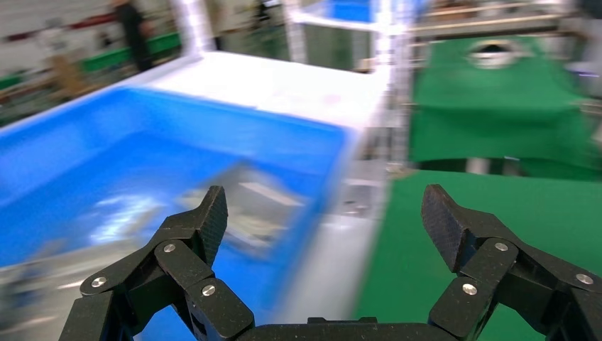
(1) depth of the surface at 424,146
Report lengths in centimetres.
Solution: ~131.6cm
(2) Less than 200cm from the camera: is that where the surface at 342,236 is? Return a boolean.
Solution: True
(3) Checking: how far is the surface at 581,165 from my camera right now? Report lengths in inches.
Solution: ~44.2in
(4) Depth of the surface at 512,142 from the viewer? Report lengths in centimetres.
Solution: ~118.2cm
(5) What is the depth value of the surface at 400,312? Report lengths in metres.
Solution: ~0.508m
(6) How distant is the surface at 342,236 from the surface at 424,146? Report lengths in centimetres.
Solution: ~69.7cm
